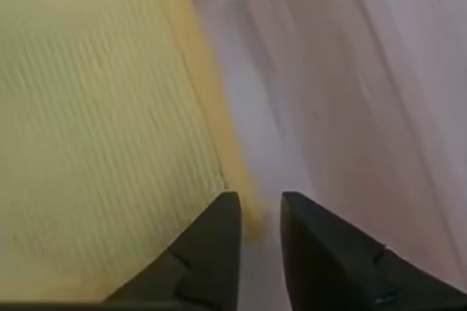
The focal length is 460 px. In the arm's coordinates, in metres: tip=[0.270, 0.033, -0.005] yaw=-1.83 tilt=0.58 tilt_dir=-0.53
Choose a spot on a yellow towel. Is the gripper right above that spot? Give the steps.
Yellow towel: pixel (2, 149)
Going straight down, the gripper lands at: (250, 209)
Offset right in the image ≈ -0.061 m
Offset up in the image ≈ 0.014 m
Image right, in the arm's axes = (cos(yaw), sin(yaw)) = (cos(-1.83), sin(-1.83)) = (-0.256, -0.967)
Image up, in the arm's axes = (-sin(yaw), cos(yaw)) = (0.967, -0.256)
Move = offset right * image right + offset up * image up = -0.061 * (-0.256, -0.967) + 0.014 * (0.967, -0.256) = (0.029, 0.055) m
Target = tip + move = (0.270, 0.033) + (0.029, 0.055) = (0.299, 0.088) m
Length of the move = sqrt(0.029^2 + 0.055^2) = 0.062 m
Lined up (within 0.02 m)? 0.062 >= 0.02, so no
